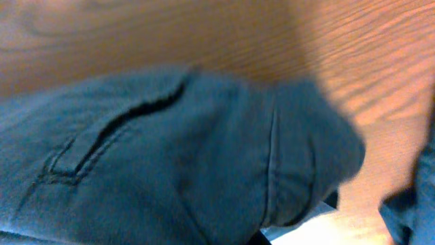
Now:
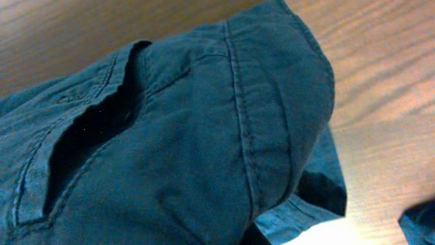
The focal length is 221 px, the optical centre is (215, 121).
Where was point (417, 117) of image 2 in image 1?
[384, 122]
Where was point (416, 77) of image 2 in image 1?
[380, 94]
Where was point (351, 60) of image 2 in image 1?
[335, 80]
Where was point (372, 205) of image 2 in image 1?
[357, 195]
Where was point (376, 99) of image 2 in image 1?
[354, 108]
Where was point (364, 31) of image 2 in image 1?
[343, 61]
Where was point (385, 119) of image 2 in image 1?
[362, 123]
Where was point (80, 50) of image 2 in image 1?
[139, 63]
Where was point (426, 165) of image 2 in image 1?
[394, 161]
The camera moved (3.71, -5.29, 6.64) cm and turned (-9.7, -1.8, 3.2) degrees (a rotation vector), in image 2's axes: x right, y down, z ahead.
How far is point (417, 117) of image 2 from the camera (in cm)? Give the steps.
Same point in image 1: (384, 122)
Lens distortion: small
Without the rotation = (384, 122) rotated by (9.7, 1.8, -3.2) degrees = (397, 74)
Parallax in y = 74 - 117 = -43 px
Pixels from centre = 74 - 121 = -47 px
Depth = (focal length * move down - pixels from centre * move ahead) / parallax = (221 * (-5.29) - (-47) * 6.64) / (-43) = (-1169.09 - (-312.08)) / (-43) = -857.01 / (-43) = 19.9 cm
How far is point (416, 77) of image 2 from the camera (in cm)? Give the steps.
Same point in image 1: (380, 94)
Lens distortion: small
Without the rotation = (380, 94) rotated by (9.7, 1.8, -3.2) degrees = (395, 43)
Parallax in y = 43 - 77 = -34 px
Pixels from centre = 43 - 121 = -78 px
Depth = (focal length * move down - pixels from centre * move ahead) / parallax = (221 * (-5.29) - (-78) * 6.64) / (-34) = (-1169.09 - (-517.92)) / (-34) = -651.17 / (-34) = 19.2 cm
